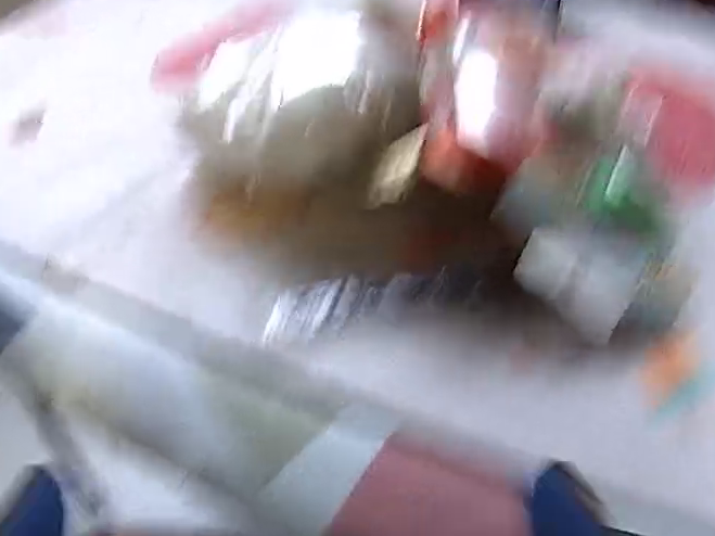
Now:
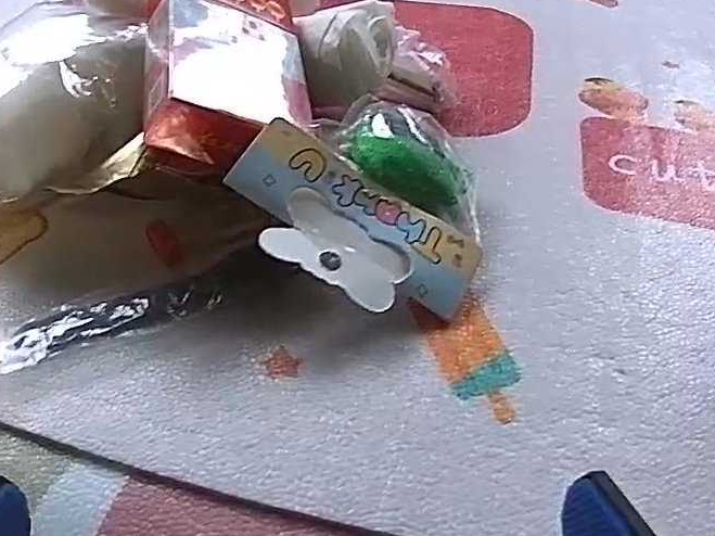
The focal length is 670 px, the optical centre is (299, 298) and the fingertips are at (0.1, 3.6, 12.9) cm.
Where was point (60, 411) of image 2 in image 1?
[330, 377]
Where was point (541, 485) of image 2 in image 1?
out of view
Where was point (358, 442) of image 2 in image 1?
[579, 436]
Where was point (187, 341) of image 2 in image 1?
[436, 333]
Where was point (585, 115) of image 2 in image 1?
out of view
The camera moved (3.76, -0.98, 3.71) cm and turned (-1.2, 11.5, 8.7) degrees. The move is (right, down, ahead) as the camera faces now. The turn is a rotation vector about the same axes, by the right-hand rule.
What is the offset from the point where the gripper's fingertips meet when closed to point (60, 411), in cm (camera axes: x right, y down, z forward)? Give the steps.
Same point in image 1: (330, 377)
Lens distortion: too large to triangulate
Depth ≈ 18.4 cm
Right of the camera ≈ -7.0 cm
Down from the camera ≈ 3.3 cm
From the fingertips = (right, down, depth) − fingertips = (-7.0, 3.3, 18.4) − (0.1, 3.6, 12.9) = (-7.1, -0.3, 5.5) cm
Would the fingertips close on that exact spot? no
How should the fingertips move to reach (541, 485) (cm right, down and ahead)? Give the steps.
Same point in image 1: out of view, so can't triangulate
Depth ≈ 15.5 cm
Right of the camera ≈ 6.1 cm
Down from the camera ≈ 4.7 cm
From the fingertips = (right, down, depth) − fingertips = (6.1, 4.7, 15.5) − (0.1, 3.6, 12.9) = (6.0, 1.1, 2.6) cm
Would the fingertips close on that exact spot? no
